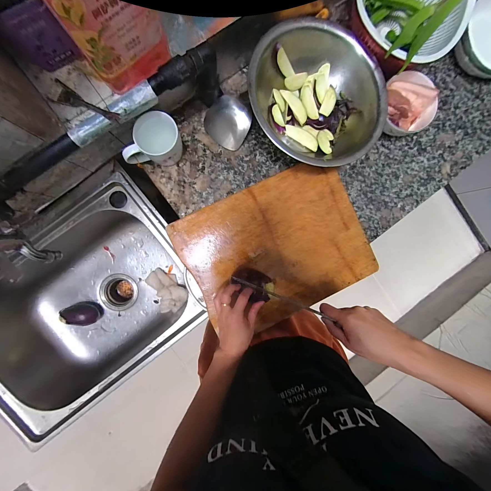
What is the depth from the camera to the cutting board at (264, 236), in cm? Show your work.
Edges: (197, 284), (355, 212)
Physical span across the view: about 38.9 cm
Span in the image = sqrt((355 - 197)^2 + (284 - 212)^2) = 174 px
Focal length: about 220 px
Depth = focal length * physical span / span in the image = 220 * 38.9 / 174 = 49.2 cm
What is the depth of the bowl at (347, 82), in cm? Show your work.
Edges: (317, 18), (317, 166)
Physical span across the view: about 30.9 cm
Span in the image = 166 - 18 = 148 px
Depth = focal length * physical span / span in the image = 220 * 30.9 / 148 = 45.9 cm
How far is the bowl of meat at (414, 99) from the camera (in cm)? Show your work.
Edges: (409, 70), (409, 133)
Physical span across the view: about 14.0 cm
Span in the image = 133 - 70 = 63 px
Depth = focal length * physical span / span in the image = 220 * 14.0 / 63 = 48.9 cm
